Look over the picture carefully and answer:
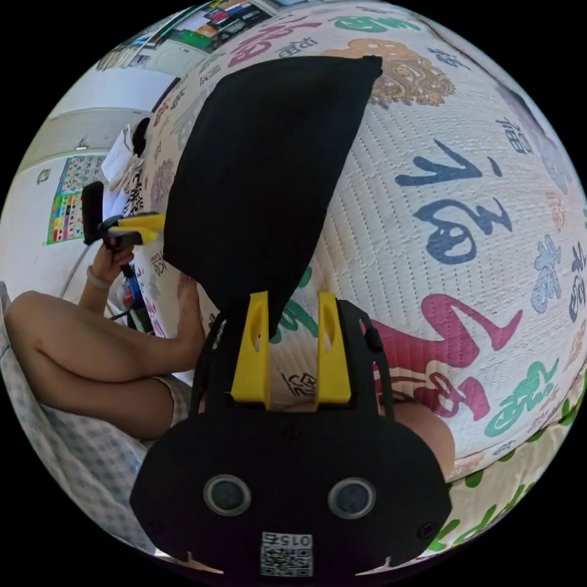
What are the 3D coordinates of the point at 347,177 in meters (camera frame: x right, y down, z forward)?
(0.045, -0.104, 0.123)

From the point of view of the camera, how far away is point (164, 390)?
22.8cm

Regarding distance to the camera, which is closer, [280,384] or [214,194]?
[214,194]

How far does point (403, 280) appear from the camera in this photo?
0.13 meters

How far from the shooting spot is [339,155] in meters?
0.12

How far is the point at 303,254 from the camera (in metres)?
0.16

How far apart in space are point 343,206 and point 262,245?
0.300 feet

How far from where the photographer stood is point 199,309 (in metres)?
0.31

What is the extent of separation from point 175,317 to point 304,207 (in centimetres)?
41.2

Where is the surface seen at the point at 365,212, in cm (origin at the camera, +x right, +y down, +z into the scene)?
(5.9, -7.1, 12.5)

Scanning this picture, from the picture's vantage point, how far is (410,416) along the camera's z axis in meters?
0.13

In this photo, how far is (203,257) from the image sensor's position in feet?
0.74

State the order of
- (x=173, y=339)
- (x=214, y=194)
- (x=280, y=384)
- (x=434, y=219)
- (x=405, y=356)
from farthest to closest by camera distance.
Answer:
(x=173, y=339), (x=280, y=384), (x=214, y=194), (x=405, y=356), (x=434, y=219)

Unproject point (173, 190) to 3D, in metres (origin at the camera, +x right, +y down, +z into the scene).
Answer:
(-0.204, -0.182, 0.214)

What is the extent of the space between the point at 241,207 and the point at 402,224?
163 mm

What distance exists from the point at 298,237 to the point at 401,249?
3.66 inches

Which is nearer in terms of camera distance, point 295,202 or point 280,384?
point 295,202

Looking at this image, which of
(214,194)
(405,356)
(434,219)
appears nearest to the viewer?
(434,219)

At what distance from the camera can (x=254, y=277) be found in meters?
0.19

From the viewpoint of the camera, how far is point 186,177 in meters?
0.20

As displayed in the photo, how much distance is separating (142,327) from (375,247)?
3.715 ft

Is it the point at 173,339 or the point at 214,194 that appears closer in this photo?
the point at 214,194

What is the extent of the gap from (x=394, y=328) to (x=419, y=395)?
0.10m
